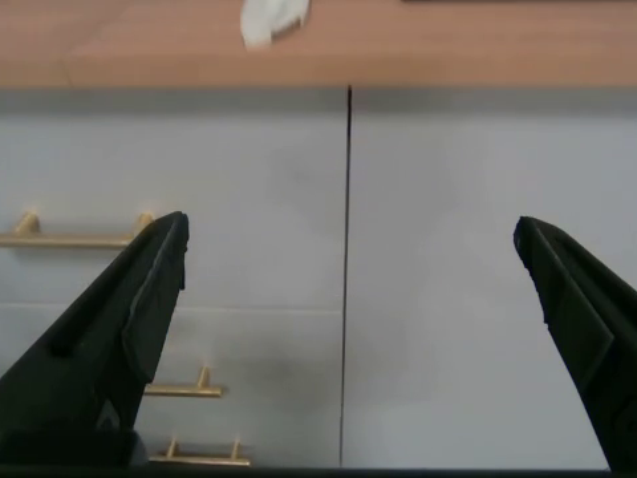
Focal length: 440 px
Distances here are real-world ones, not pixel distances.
dist the spot at (382, 56) to the spot at (308, 396)?
Answer: Roughly 46.4 cm in a straight line.
is the spot at (520, 110) further away than 10 cm from cam
Yes or no?
Answer: yes
Quick check: how far is the spot at (482, 424) from the spot at (52, 282)?
Answer: Best guess: 59.7 cm.
distance from camera to the spot at (490, 55)?
Answer: About 22.4 cm.
The spot at (520, 110) is how far from the spot at (490, 55)?
Answer: Approximately 5.8 cm.
Am I right that the spot at (52, 282) is closer to the camera than the spot at (308, 396), or not? Yes or no?
Answer: yes
